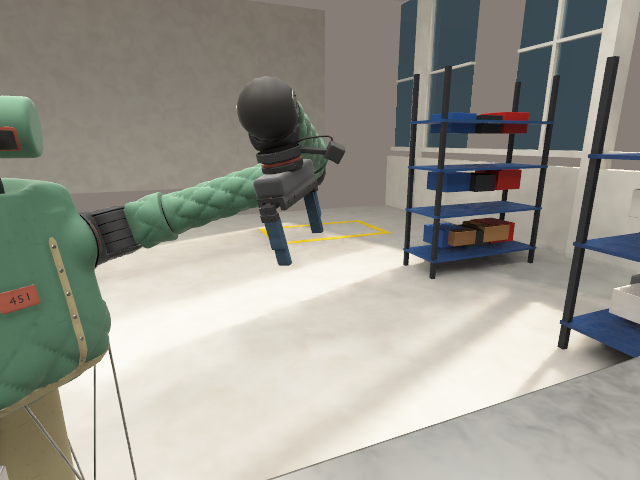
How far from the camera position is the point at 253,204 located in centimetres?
102.8

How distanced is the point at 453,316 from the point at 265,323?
1563 mm

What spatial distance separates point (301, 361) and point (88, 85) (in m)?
11.066

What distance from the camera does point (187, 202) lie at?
39.11 inches

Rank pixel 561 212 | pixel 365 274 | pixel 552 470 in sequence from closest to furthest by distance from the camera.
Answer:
pixel 552 470 < pixel 365 274 < pixel 561 212

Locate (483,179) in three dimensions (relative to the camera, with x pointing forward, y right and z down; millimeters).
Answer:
(4161, 1777, -658)

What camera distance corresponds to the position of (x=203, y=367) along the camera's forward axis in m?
2.488

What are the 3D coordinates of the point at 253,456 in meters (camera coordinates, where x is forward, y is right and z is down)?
(1.786, -0.310, 1.010)

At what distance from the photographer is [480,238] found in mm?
4345

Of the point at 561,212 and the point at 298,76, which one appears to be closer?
the point at 561,212

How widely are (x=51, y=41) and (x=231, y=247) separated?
8909 millimetres

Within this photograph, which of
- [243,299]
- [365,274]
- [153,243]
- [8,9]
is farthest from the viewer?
[8,9]

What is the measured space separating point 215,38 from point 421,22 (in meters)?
6.752

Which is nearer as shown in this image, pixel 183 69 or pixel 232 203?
pixel 232 203

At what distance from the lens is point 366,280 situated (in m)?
4.036

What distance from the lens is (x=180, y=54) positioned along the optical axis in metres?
10.965

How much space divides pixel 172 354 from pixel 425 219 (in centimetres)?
555.1

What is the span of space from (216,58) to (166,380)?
11144mm

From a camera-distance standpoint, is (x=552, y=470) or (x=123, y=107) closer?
(x=552, y=470)

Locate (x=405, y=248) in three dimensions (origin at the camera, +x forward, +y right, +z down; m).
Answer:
(4.469, 0.998, 0.099)

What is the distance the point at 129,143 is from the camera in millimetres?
11000

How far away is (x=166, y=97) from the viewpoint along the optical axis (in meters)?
11.083

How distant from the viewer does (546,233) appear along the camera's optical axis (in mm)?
5148
